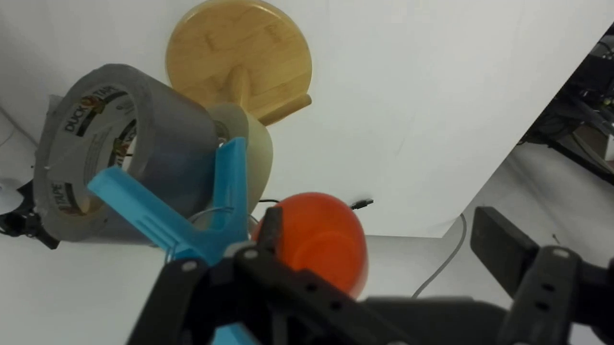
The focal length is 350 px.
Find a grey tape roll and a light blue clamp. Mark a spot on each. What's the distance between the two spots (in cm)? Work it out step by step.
Grey tape roll: pixel (118, 106), depth ≈ 20.9 cm
Light blue clamp: pixel (154, 218), depth ≈ 14.9 cm
Offset across the image ≈ 7.6 cm
Depth offset = 20.9 − 14.9 = 6.0 cm
Distance = √(offset across the image² + depth offset²) = √(7.6² + 6.0²) = 9.7 cm
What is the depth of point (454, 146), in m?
0.537
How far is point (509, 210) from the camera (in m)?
0.906
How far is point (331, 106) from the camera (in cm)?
46.3
